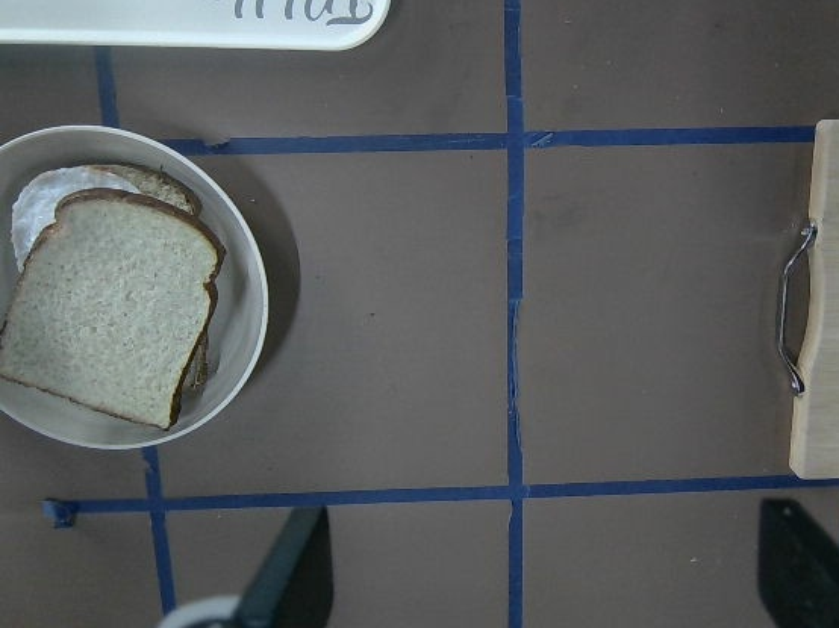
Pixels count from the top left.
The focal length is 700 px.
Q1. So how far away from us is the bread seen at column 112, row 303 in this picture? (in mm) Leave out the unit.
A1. 403

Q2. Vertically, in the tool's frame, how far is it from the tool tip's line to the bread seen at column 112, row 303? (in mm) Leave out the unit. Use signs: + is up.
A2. 13

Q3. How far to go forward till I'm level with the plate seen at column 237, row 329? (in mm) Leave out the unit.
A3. 287

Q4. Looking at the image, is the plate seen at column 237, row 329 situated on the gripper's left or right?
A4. left

